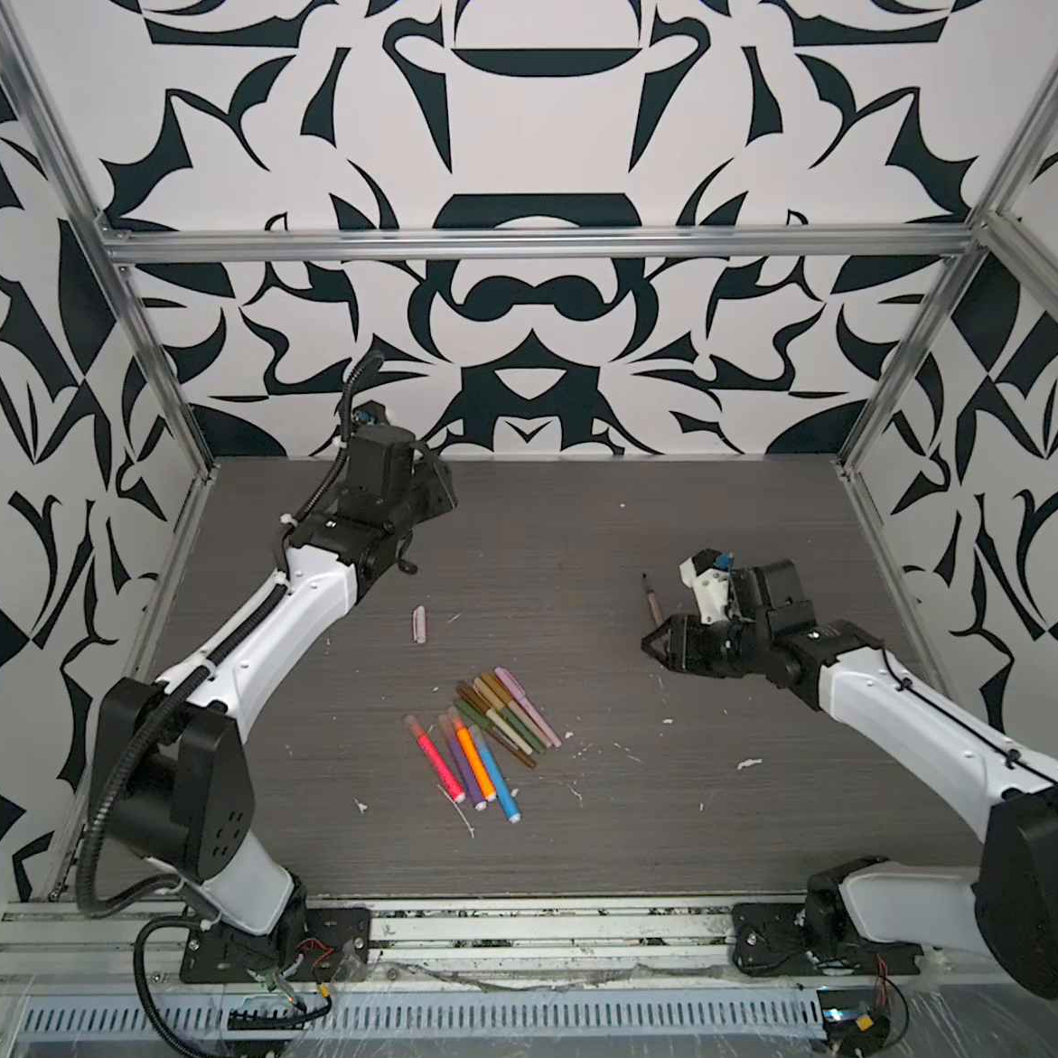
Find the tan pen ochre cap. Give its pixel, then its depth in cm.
(484, 675), 95.5 cm
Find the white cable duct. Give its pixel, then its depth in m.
(510, 1011), 0.713 m
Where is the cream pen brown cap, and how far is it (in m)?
(463, 688), 0.943 m
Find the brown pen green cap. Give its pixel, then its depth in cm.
(477, 719), 91.5 cm
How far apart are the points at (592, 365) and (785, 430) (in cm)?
38.8
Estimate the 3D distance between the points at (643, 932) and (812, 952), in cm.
17.5
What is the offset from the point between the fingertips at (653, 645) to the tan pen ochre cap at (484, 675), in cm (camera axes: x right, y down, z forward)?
-21.7, 5.6, 8.5
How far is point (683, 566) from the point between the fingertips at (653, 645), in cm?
11.1
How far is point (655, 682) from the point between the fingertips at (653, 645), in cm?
11.3
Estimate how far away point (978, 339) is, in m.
0.982
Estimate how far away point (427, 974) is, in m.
0.736
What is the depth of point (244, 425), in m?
1.209
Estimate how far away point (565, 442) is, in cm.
125.6
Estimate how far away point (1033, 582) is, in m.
0.864
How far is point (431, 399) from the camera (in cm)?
117.2
